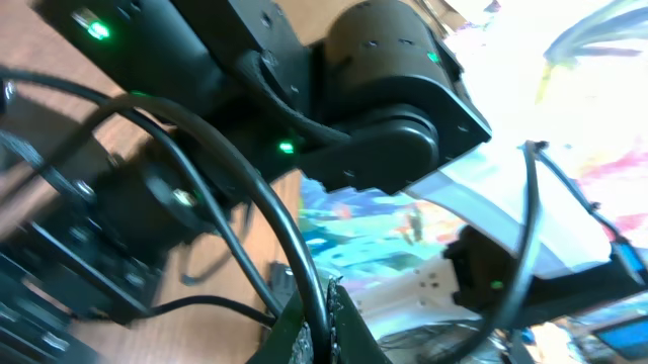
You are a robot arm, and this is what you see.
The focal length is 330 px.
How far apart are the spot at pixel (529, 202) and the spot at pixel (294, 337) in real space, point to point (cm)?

18.4 cm.

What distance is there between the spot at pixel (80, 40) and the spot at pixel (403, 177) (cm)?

13.4 cm.

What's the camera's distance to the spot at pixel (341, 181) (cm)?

14.5 cm.

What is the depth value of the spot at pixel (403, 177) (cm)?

14.4 cm.

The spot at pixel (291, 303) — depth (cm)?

7.8 cm.

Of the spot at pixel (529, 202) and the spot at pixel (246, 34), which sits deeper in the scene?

The spot at pixel (529, 202).

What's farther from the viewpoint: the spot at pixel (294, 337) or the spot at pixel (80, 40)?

The spot at pixel (80, 40).

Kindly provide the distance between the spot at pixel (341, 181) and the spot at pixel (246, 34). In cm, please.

7.0 cm.

